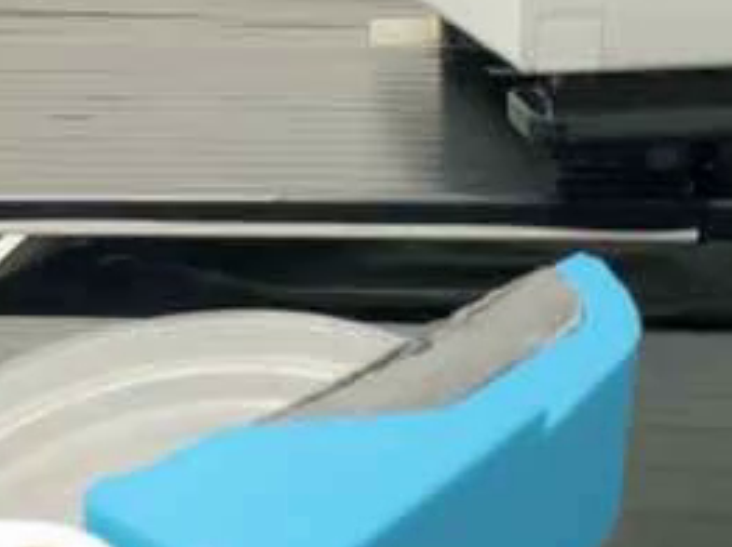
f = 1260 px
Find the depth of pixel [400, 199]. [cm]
41.5 centimeters.

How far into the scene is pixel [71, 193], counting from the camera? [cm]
43.0 centimeters.

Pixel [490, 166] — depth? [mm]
455 millimeters.

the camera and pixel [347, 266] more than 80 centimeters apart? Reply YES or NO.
NO.

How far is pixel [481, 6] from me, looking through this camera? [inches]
16.4 inches.

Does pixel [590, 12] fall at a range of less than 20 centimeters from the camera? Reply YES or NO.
NO.

